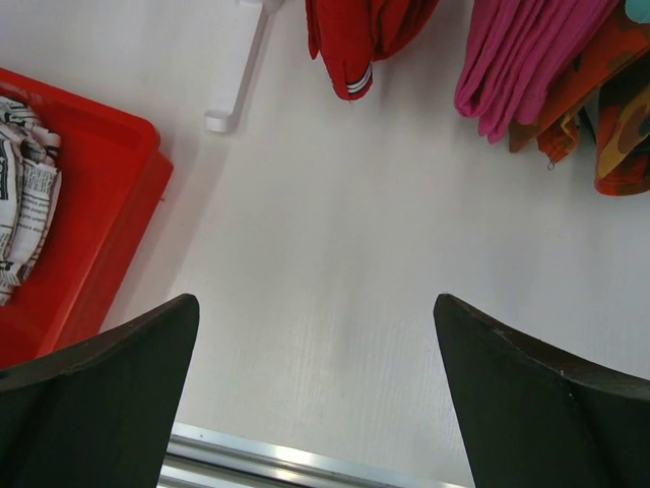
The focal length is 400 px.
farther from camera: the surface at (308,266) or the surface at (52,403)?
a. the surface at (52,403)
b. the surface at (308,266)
b

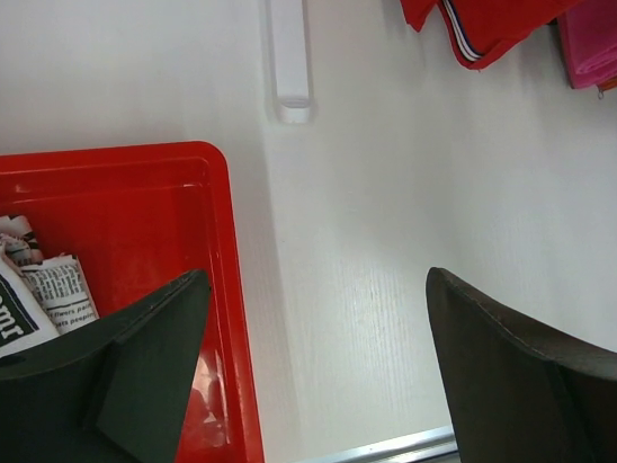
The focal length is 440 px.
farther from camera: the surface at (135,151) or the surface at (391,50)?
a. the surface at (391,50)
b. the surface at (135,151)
a

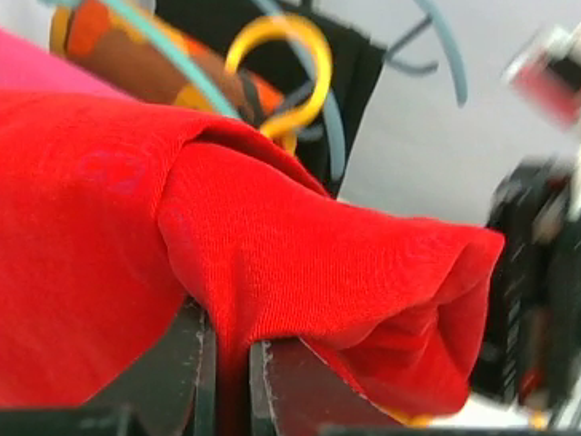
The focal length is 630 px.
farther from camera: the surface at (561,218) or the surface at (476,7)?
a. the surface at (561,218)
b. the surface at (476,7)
b

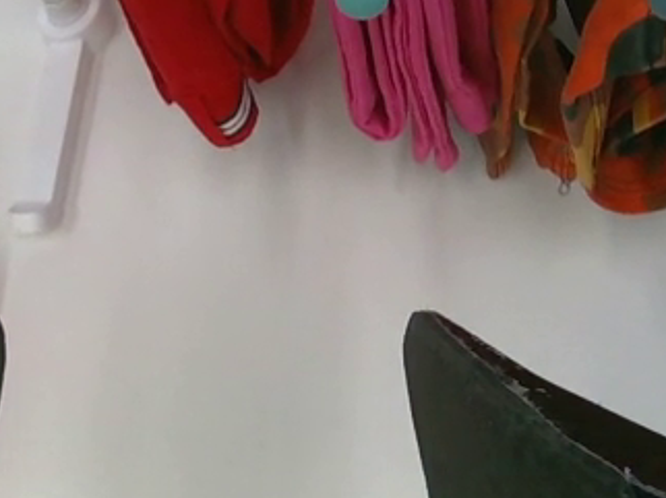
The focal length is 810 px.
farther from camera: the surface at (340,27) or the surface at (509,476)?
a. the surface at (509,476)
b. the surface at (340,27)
b

